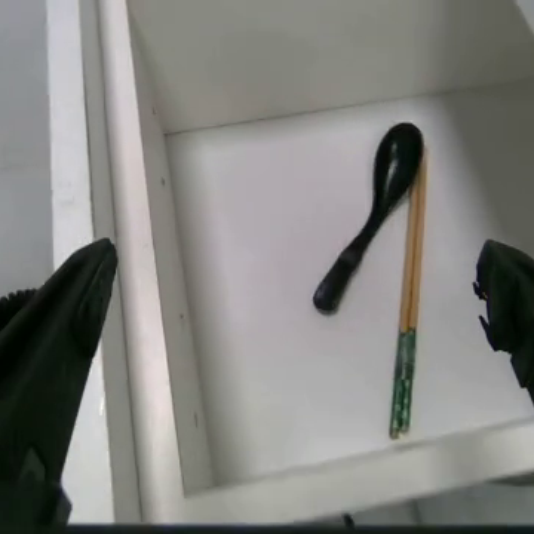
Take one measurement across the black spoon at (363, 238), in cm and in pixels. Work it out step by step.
Physical size ≈ 16.9 cm
Edge pixels: (331, 311), (413, 125)
Size in pixels = √((413 − 331)² + (311 − 125)²) = 203 px
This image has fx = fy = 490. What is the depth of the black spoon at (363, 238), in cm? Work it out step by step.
Distance = focal length × physical size ÷ size in pixels = 490 × 16.9 ÷ 203 = 40.8 cm
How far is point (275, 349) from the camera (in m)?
0.367
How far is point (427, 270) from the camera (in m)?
0.382
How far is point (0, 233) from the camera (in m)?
0.872
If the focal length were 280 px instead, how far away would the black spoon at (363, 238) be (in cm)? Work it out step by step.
Distance = focal length × physical size ÷ size in pixels = 280 × 16.9 ÷ 203 = 23.3 cm
